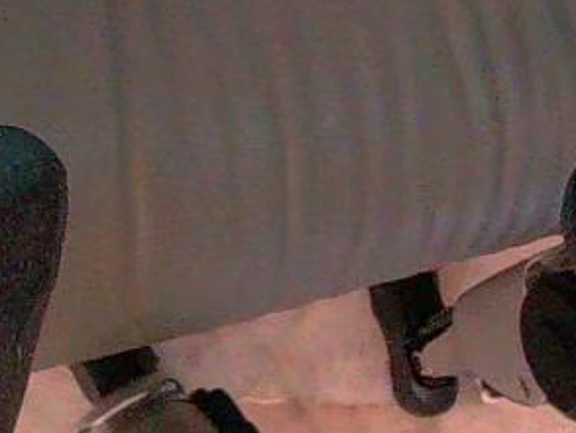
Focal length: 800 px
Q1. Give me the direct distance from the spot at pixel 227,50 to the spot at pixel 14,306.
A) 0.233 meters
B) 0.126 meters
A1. A

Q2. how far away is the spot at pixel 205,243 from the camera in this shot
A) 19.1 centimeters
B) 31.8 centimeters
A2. B

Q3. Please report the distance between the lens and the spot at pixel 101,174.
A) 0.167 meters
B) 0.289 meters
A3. B

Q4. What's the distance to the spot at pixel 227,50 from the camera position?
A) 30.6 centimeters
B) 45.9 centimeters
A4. A

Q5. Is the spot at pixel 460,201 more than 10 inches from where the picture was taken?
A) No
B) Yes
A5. B

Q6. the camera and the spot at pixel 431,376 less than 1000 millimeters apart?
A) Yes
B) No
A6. A

